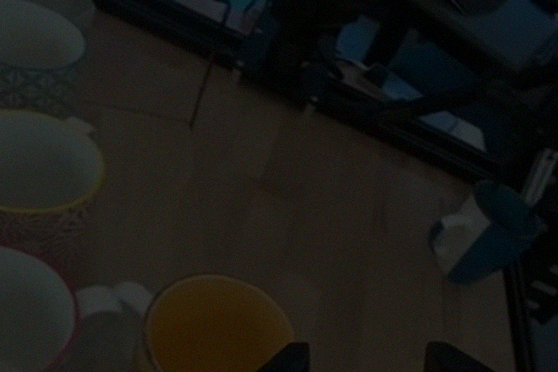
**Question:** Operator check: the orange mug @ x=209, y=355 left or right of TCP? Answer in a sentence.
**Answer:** To grasp the orange mug @ x=209, y=355, the jaws have to slide left.

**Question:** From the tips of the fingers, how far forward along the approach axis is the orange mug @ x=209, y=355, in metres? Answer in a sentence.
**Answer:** For the fingertips to be even with the orange mug @ x=209, y=355, the arm must advance 0.224 meters.

